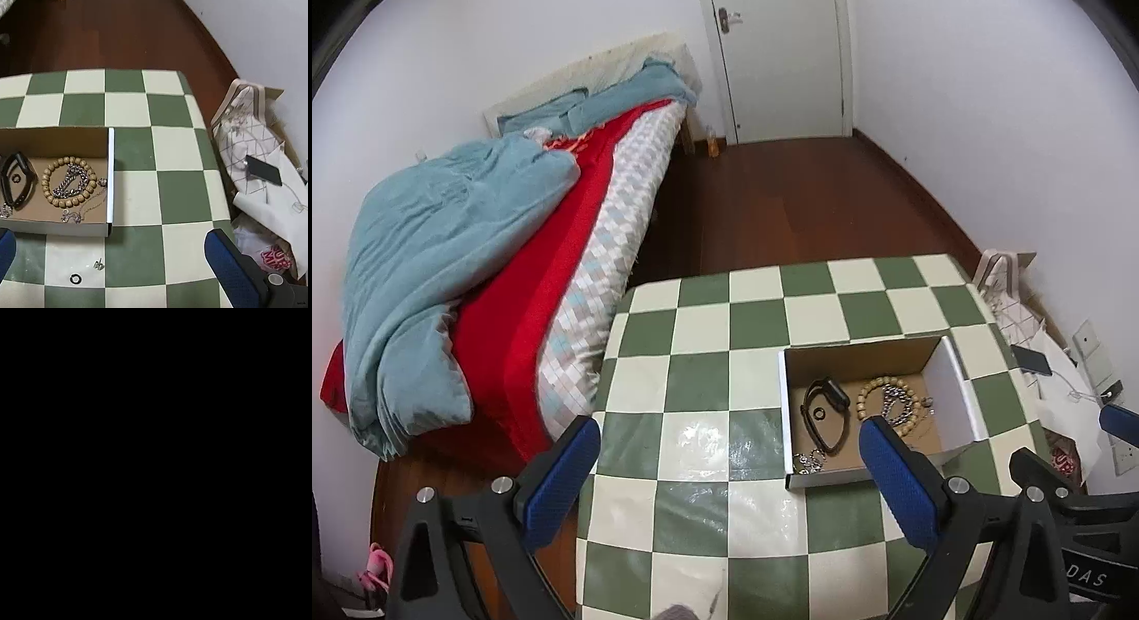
Relative to the camera, the phone near (x=264, y=171) is deeper than the shallow cardboard box near (x=110, y=173) by 443 mm.
Relative to the camera, the point at (x=44, y=32) sits at a depth of 1253 mm.
From the viewpoint of this photo, the point at (x=256, y=278) is 71 mm away.
